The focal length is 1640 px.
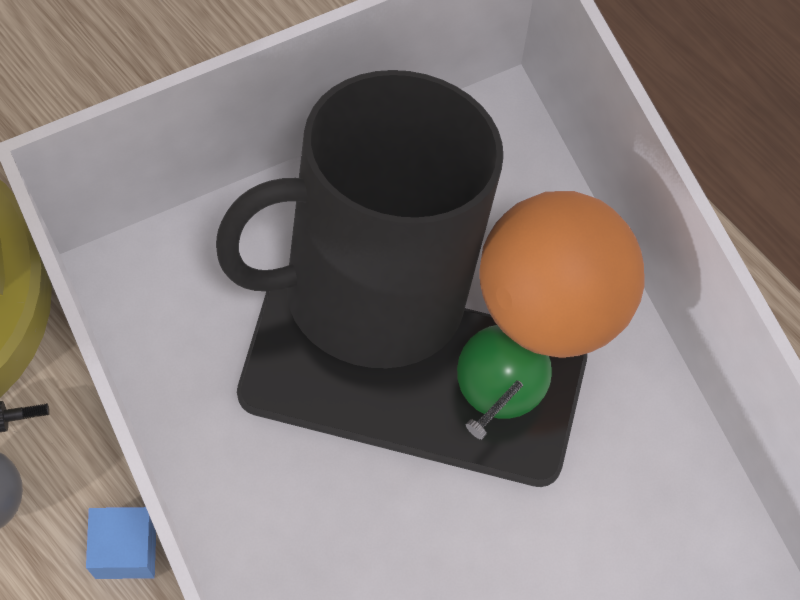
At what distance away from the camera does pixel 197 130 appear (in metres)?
0.74

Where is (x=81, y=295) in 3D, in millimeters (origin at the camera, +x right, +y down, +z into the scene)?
(-153, -2, 787)

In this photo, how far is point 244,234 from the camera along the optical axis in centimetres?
80.0

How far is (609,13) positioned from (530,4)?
0.85 metres

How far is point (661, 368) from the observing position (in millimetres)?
780

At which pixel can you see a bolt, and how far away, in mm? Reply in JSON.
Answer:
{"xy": [492, 412], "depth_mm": 717}

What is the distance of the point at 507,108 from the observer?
825 millimetres

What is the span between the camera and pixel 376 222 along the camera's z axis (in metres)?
0.67

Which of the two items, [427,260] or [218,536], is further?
[218,536]

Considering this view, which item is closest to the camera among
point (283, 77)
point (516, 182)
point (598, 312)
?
point (598, 312)

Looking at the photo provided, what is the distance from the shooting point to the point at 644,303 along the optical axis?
31.14 inches

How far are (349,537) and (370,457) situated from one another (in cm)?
3.9

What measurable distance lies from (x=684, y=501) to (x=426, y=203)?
18.3cm

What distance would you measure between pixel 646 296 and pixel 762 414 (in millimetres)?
104

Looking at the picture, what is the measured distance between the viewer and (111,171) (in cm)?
74.1

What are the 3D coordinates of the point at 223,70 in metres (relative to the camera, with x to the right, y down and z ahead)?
(-0.076, -0.098, 0.704)

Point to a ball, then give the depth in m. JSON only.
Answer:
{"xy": [499, 371], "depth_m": 0.726}

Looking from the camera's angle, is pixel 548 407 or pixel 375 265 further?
pixel 548 407

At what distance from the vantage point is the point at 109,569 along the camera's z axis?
723 mm
